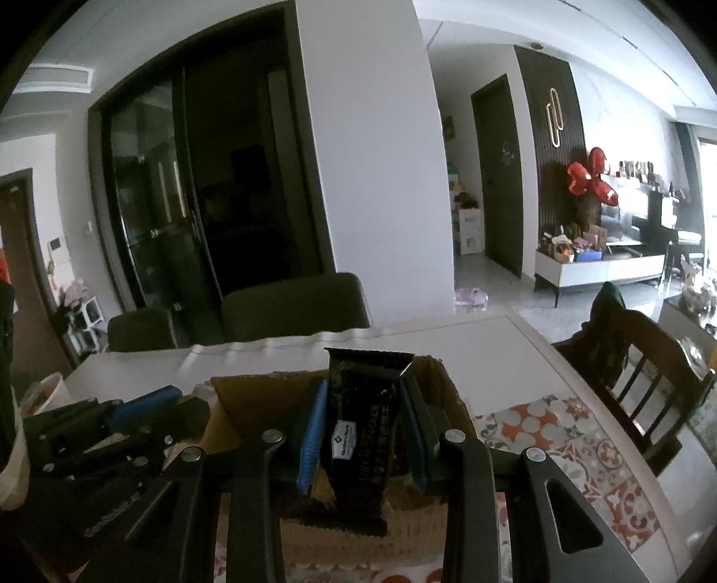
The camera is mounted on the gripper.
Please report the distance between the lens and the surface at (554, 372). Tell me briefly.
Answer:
Somewhere near 0.37 meters.
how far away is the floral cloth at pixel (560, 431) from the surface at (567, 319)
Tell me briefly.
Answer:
My estimate is 1.91 meters.
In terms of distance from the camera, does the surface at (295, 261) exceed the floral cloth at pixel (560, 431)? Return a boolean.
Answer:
True
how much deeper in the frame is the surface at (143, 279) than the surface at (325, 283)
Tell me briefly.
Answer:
Depth difference is 0.79 meters.
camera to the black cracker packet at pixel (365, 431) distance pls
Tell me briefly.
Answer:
Looks like 0.10 meters.
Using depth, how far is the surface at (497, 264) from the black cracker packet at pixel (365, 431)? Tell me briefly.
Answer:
Best guess: 3.27 meters.
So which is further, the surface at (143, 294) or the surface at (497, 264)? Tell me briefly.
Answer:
I think the surface at (497, 264).
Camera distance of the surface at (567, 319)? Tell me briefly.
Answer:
Roughly 1.68 meters.
